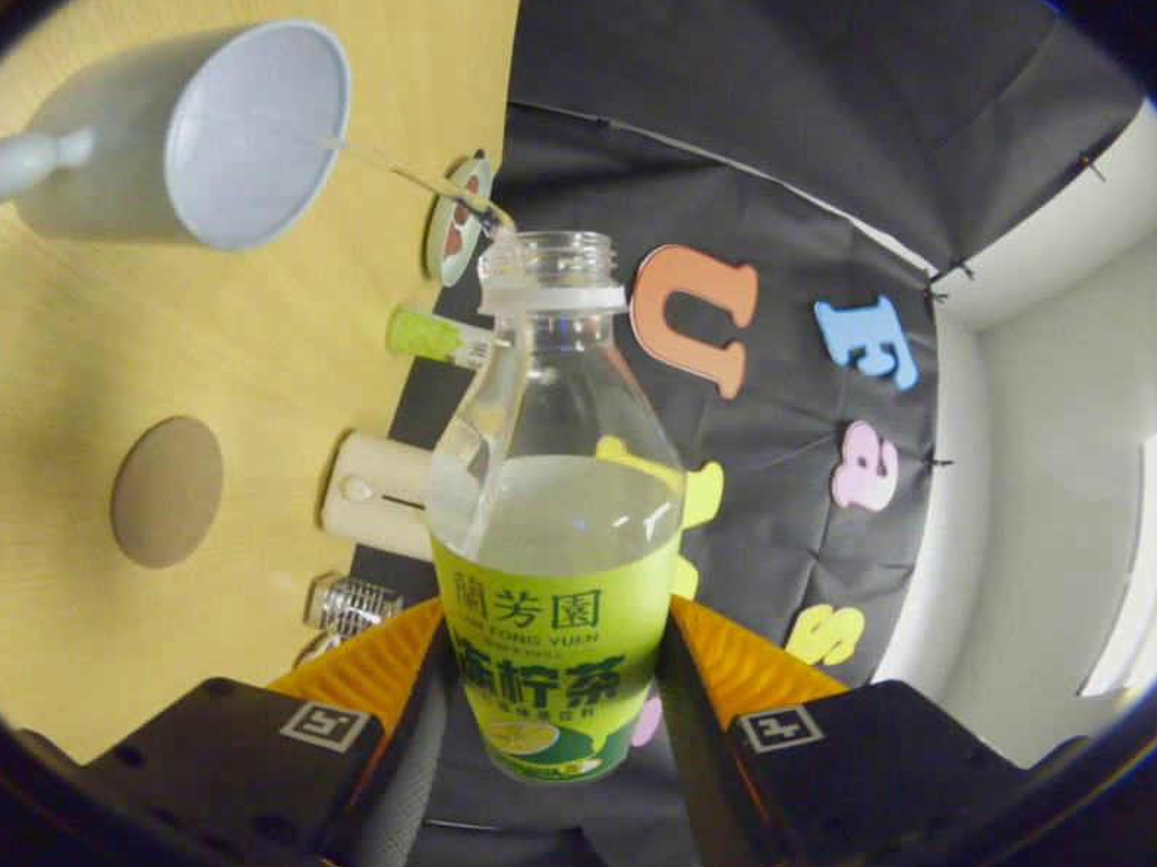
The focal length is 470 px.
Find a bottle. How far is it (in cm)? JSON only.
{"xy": [552, 517], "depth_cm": 8.9}
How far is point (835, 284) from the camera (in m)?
1.018
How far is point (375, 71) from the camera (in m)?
0.251
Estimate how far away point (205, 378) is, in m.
0.222
